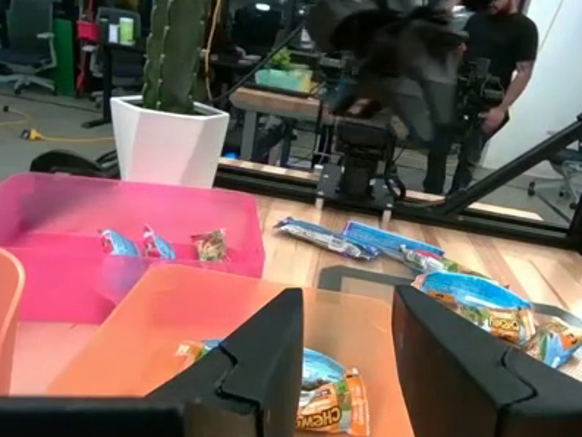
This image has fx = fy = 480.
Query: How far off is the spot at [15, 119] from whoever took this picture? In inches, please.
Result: 181.6 in
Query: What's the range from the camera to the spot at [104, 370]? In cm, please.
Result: 29.6 cm
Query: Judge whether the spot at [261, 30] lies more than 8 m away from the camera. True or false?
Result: false
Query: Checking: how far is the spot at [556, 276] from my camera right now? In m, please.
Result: 0.623 m
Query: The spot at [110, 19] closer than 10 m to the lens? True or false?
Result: true
